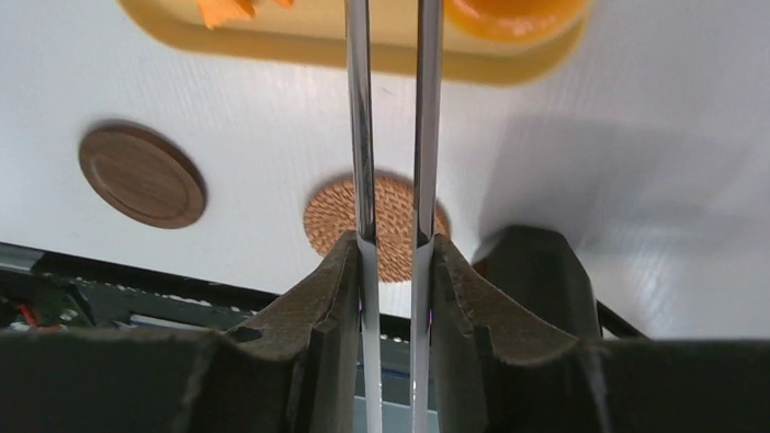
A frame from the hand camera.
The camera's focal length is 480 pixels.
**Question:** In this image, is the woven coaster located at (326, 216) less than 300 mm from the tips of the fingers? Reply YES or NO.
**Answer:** YES.

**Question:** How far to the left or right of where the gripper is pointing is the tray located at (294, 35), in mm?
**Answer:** 52 to the left

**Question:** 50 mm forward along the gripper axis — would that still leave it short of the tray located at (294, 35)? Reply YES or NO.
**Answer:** YES.

